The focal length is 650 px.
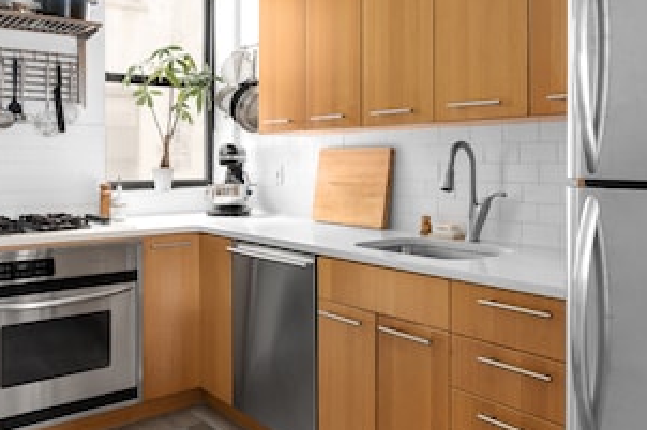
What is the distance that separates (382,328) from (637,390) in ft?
3.38

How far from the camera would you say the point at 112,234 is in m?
2.84

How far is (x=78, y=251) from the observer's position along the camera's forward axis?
2772mm

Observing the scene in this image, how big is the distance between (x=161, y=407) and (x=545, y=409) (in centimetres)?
196

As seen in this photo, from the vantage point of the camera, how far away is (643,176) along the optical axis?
4.04ft

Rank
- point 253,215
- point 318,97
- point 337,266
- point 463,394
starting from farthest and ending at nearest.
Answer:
point 253,215 > point 318,97 > point 337,266 > point 463,394

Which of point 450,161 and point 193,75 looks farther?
point 193,75

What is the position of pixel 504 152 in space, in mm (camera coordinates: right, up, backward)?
(702, 251, -2546)

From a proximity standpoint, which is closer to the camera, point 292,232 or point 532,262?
point 532,262

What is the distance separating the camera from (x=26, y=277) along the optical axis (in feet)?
8.65

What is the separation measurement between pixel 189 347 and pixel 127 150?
132cm

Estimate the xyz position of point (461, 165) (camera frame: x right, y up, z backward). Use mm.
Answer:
(566, 212, -2693)

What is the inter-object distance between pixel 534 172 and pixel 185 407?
1987 millimetres

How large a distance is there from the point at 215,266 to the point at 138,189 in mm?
982

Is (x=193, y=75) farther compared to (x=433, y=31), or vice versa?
(x=193, y=75)

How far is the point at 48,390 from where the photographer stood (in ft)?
9.03

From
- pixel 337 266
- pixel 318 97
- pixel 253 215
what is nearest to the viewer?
pixel 337 266

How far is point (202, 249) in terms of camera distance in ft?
10.4

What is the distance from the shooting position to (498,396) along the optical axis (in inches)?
74.3

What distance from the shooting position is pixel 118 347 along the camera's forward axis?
2933 mm

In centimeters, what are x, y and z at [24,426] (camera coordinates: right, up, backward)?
(-124, -86, -271)

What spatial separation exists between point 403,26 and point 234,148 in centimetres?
150

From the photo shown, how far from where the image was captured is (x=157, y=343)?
3.05m
